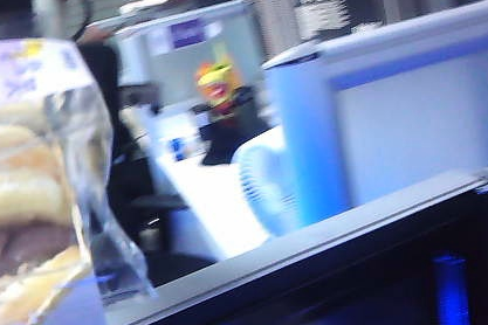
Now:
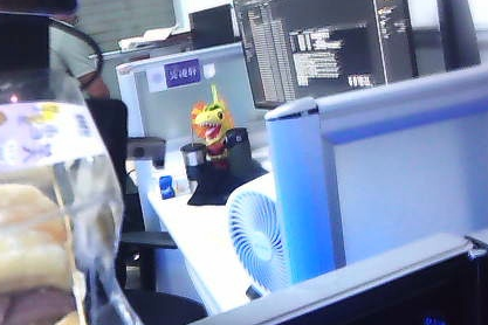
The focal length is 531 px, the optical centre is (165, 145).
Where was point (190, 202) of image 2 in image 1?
[201, 163]
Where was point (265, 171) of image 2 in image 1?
[273, 126]
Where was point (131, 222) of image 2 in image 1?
[143, 185]
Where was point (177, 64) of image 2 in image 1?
[180, 25]
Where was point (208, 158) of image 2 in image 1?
[217, 118]
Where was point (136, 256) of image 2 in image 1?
[151, 221]
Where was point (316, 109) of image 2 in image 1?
[319, 53]
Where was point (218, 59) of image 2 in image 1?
[221, 17]
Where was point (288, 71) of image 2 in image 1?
[292, 26]
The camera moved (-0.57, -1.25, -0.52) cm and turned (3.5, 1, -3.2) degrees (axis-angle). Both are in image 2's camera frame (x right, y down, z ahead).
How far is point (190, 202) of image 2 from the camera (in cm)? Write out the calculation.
Match in image 1: (201, 163)
Lens distortion: small
Corrected for the turn = (201, 163) rotated by (-3.5, -1, 3.2) degrees = (190, 197)
Parallax in y = 197 − 202 = -5 px, too small to triangulate
Depth by eye ≈ 147.3 cm
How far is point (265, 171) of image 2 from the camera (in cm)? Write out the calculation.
Match in image 1: (273, 126)
Lens distortion: small
Corrected for the turn = (273, 126) rotated by (-3.5, -1, 3.2) degrees = (263, 164)
Parallax in y = 164 − 171 = -7 px, too small to triangulate
Depth by eye ≈ 152.6 cm
